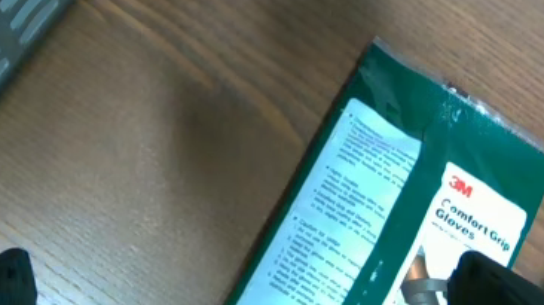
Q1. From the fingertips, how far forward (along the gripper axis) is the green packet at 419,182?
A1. 6.4 inches in the pointing direction.

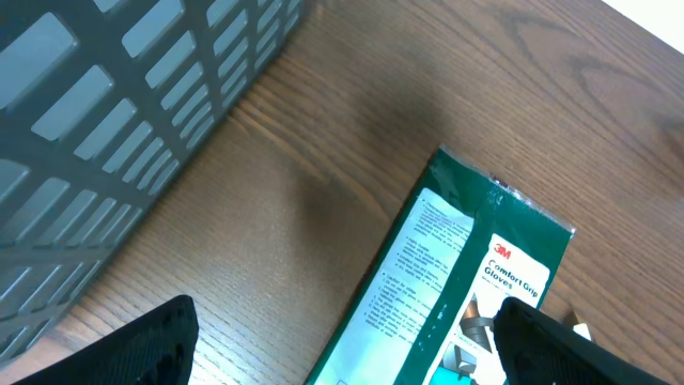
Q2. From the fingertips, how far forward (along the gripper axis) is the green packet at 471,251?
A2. 6.3 inches in the pointing direction.

